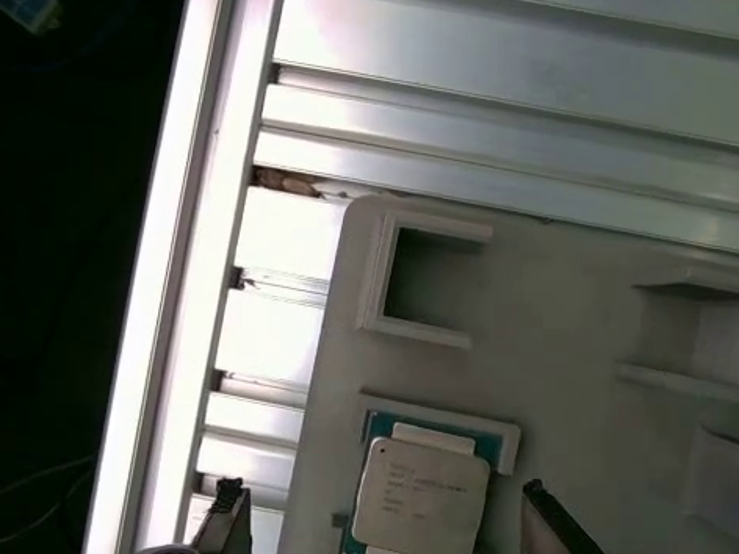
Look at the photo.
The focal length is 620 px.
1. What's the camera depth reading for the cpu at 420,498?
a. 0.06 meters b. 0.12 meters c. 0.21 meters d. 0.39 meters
c
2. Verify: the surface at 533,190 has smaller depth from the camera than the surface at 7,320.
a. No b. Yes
b
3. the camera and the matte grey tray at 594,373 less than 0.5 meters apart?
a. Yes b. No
a
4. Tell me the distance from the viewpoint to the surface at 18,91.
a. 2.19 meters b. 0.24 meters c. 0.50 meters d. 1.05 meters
d
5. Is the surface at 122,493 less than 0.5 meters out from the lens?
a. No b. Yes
b
